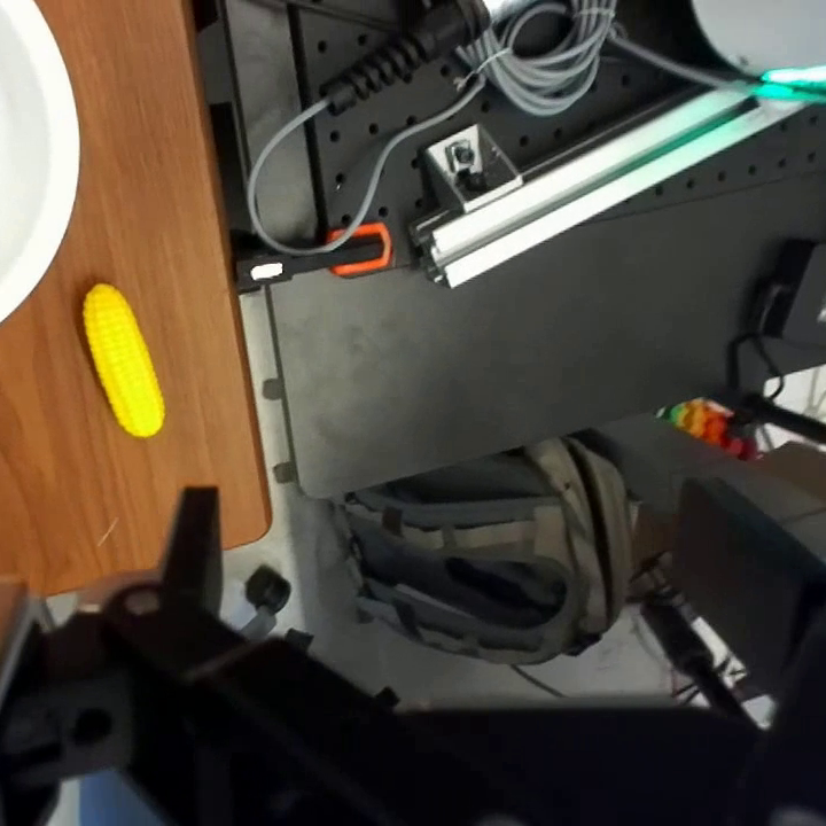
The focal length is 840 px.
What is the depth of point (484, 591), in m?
1.212
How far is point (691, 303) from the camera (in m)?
0.636
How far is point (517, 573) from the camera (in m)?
1.130
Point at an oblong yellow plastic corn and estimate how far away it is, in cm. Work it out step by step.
Position in the image: (114, 334)
Edges: (95, 287), (150, 436)
Apparent size = sqrt((150 - 95)**2 + (436 - 287)**2) = 159 px
Actual size ~ 8.9 cm
Distance from the camera = focal length * actual size / apparent size = 840 * 8.9 / 159 = 47.0 cm
